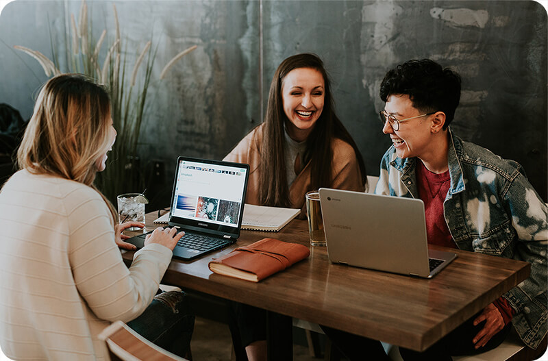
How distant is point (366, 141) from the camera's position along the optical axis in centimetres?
278

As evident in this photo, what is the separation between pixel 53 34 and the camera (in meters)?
3.85

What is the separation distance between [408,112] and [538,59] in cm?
70

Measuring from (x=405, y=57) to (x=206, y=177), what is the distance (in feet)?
3.78

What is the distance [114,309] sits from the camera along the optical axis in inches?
55.4

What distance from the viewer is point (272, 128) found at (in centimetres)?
249

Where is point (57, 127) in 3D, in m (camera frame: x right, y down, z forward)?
(-0.54, -0.13, 1.44)

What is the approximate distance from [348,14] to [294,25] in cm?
31

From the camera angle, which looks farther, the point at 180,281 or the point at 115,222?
the point at 115,222

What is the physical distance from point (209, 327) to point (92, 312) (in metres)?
1.80

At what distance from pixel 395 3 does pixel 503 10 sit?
0.47 metres

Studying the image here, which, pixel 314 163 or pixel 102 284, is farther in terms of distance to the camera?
pixel 314 163

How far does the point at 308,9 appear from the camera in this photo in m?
2.84

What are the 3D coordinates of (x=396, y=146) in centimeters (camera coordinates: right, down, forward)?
(43, -12, 204)

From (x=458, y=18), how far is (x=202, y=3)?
4.68 feet

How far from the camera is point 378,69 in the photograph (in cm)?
267

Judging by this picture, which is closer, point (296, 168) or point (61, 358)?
point (61, 358)

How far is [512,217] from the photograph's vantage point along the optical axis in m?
1.80

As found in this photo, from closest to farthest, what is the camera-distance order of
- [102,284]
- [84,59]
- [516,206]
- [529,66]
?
[102,284] < [516,206] < [529,66] < [84,59]

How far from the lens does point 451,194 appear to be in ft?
6.23

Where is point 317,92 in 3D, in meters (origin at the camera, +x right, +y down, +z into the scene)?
(0.18, -0.37, 2.45)

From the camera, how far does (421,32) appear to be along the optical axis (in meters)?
2.52

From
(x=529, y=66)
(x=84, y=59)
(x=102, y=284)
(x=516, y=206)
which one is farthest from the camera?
(x=84, y=59)
